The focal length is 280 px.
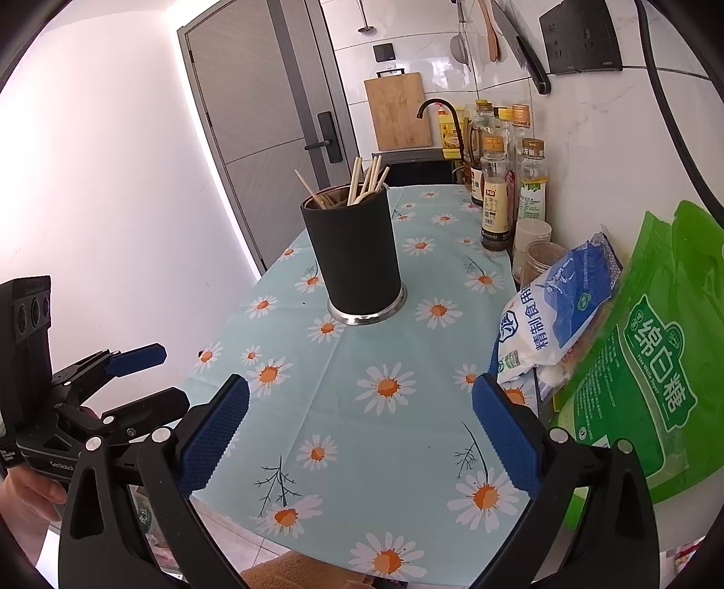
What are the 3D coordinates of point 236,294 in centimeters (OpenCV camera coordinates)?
(-86.4, -4.3, 183.5)

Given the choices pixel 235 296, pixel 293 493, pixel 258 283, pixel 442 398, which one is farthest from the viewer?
pixel 235 296

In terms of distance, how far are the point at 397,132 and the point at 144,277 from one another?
147.2 cm

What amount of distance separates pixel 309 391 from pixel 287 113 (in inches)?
55.90

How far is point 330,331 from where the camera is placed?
38.0cm

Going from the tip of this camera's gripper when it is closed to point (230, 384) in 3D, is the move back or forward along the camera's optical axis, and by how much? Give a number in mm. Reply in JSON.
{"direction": "back", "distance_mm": 32}

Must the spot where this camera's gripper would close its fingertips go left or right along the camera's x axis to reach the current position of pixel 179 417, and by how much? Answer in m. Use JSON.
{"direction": "left", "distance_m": 0.101}

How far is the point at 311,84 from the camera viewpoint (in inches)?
40.99

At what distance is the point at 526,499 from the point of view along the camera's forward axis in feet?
0.52

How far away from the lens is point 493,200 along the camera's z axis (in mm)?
397

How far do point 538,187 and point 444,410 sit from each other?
0.32 m

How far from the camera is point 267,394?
1.032ft

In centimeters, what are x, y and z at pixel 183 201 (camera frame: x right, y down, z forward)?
(-104.0, -59.0, 133.7)

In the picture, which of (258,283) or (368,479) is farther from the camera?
(258,283)

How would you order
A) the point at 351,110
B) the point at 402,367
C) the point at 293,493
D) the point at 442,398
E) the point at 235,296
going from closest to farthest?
the point at 293,493
the point at 442,398
the point at 402,367
the point at 351,110
the point at 235,296

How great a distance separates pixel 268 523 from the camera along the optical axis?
7.37 inches

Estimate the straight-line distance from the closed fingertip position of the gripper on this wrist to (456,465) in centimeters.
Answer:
16.0

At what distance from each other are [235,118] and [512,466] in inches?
69.69

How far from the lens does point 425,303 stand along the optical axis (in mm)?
383

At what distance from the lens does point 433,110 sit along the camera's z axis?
38.46 inches

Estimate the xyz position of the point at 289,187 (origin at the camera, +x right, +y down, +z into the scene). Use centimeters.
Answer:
(-40.0, -65.1, 147.1)

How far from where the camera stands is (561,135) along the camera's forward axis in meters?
0.25

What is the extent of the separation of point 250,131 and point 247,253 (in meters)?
0.88

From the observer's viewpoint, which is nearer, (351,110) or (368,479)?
(368,479)

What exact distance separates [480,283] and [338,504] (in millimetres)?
344

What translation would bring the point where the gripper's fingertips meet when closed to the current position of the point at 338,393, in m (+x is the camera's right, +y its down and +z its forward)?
(-0.024, 0.067, 0.169)

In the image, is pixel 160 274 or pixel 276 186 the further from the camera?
pixel 276 186
